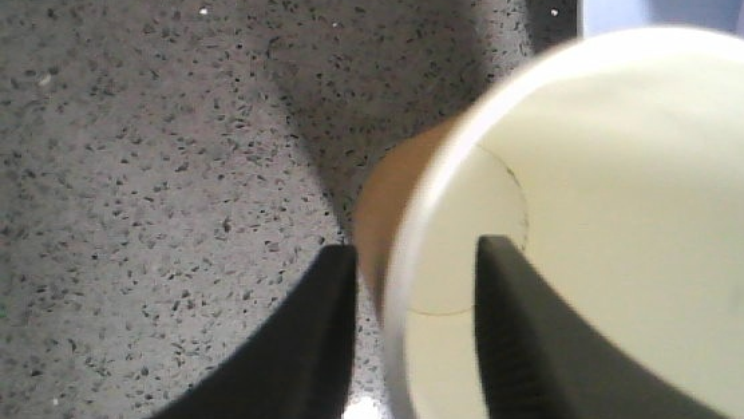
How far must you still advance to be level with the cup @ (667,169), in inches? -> Close to 1 in.
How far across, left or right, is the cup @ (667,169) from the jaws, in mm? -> Best guess: 54 mm right.
